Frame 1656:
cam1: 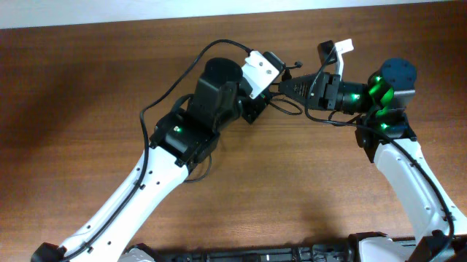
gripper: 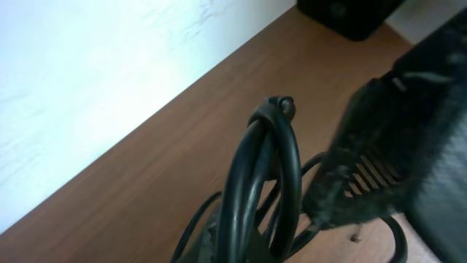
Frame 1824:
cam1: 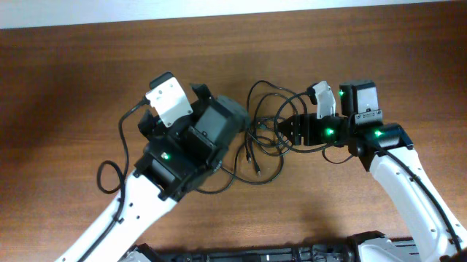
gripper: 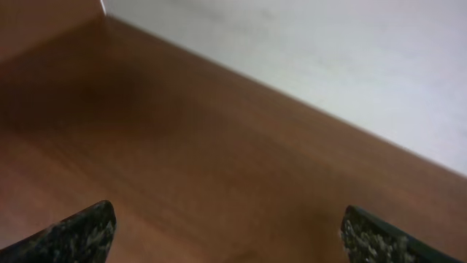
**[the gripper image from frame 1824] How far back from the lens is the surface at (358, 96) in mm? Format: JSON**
{"answer_mm": 522}

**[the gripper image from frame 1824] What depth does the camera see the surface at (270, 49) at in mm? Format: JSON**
{"answer_mm": 552}

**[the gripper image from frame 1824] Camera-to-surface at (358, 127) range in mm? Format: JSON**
{"answer_mm": 572}

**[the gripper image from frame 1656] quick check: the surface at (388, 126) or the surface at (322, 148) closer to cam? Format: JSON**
{"answer": "surface at (388, 126)"}

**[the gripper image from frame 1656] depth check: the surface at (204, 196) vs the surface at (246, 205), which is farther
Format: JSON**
{"answer": "surface at (204, 196)"}

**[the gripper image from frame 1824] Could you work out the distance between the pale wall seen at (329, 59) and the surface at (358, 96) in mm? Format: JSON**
{"answer_mm": 106}

